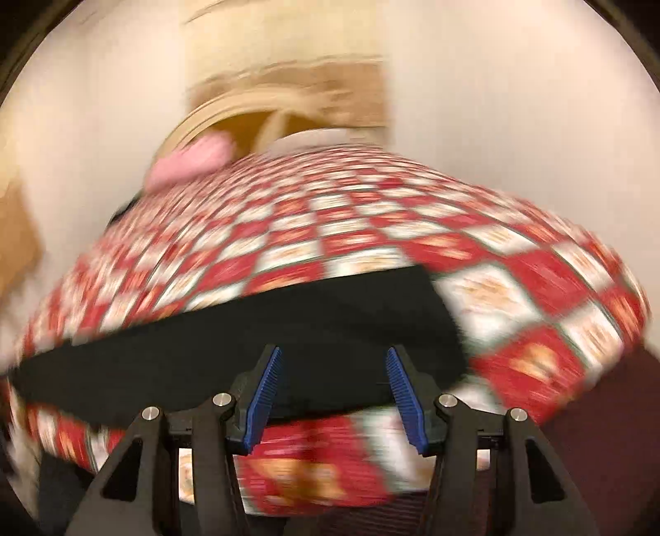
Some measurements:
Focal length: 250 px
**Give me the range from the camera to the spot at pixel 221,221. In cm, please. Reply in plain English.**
The depth of the spot at pixel 221,221 is 59.1 centimeters.

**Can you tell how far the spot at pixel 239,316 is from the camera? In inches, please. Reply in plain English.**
The range from the camera to the spot at pixel 239,316 is 9.2 inches.

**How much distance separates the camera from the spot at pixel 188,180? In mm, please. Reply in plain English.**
The spot at pixel 188,180 is at a depth of 1278 millimeters.

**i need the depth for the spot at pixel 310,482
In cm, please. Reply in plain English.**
The z-distance from the camera to the spot at pixel 310,482 is 12.1 centimeters.

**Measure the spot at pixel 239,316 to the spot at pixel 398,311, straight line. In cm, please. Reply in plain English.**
The real-world distance between the spot at pixel 239,316 and the spot at pixel 398,311 is approximately 14.8 centimeters.

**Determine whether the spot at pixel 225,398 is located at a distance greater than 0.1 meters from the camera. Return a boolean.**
False

